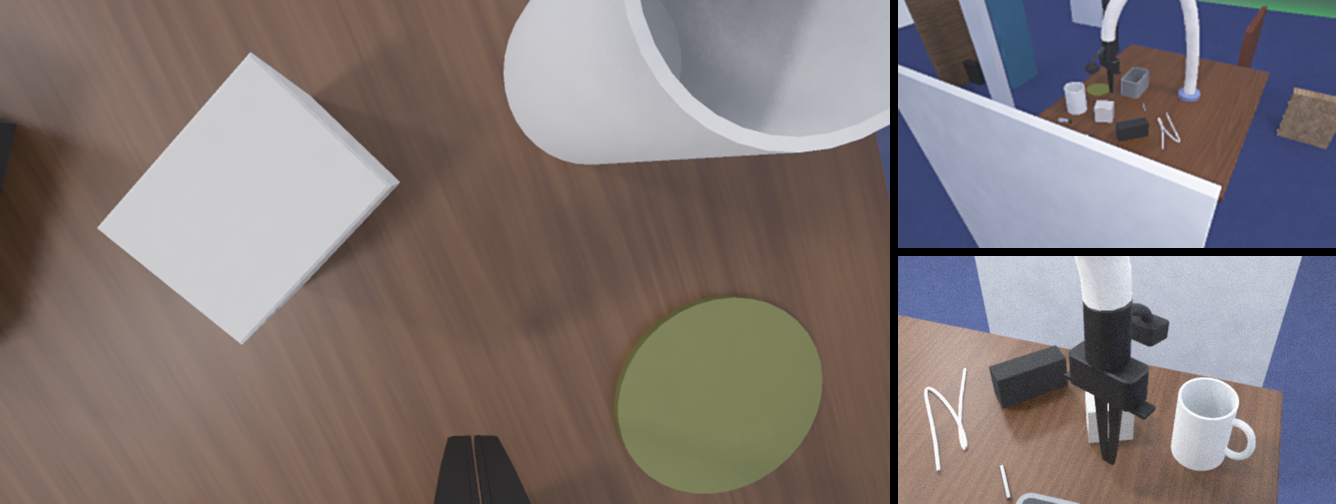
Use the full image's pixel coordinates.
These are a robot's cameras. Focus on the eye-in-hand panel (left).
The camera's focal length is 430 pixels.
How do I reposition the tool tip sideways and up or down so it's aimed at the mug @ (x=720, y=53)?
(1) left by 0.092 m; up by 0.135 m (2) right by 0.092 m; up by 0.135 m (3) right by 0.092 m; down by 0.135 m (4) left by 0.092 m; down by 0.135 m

(2)

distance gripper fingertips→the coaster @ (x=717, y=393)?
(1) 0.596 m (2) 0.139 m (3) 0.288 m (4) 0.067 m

(2)

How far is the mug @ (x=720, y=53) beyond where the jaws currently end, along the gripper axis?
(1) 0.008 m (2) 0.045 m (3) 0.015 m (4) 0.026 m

(4)

